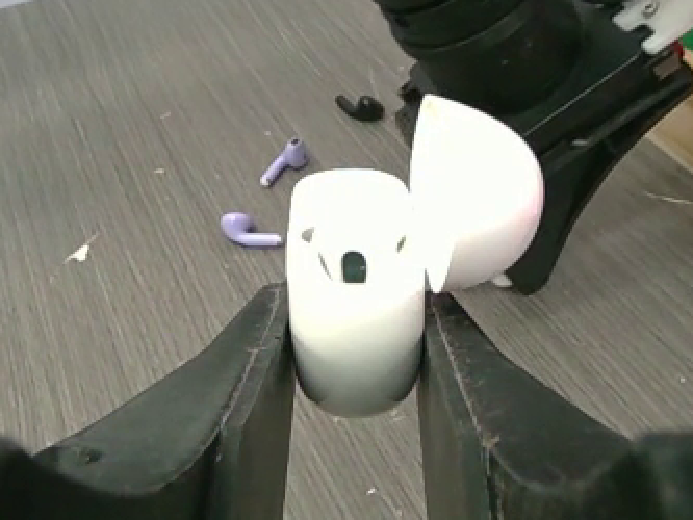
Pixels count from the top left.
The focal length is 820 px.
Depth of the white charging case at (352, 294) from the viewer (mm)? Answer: about 115 millimeters
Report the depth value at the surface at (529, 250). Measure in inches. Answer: about 13.2 inches
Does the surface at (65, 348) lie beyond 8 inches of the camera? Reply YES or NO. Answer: YES
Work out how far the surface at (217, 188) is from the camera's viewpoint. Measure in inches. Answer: about 17.1 inches
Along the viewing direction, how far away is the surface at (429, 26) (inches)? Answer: about 9.8 inches
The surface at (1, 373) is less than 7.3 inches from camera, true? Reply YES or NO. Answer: NO
